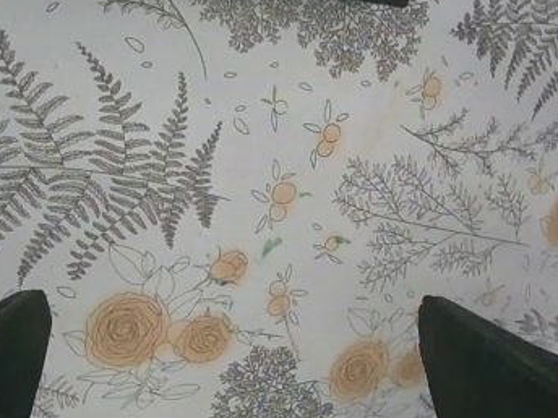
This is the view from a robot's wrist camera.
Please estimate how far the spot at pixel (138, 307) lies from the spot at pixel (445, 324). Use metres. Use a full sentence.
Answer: In the real scene, the spot at pixel (138, 307) and the spot at pixel (445, 324) are separated by 0.186 metres, point to point.
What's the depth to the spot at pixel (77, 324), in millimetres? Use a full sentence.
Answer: The spot at pixel (77, 324) appears at a camera distance of 278 millimetres.
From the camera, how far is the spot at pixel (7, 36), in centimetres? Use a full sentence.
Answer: The camera sees the spot at pixel (7, 36) at a depth of 22.8 centimetres.
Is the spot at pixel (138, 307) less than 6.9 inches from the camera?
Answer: no
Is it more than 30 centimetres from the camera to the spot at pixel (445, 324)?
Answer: no
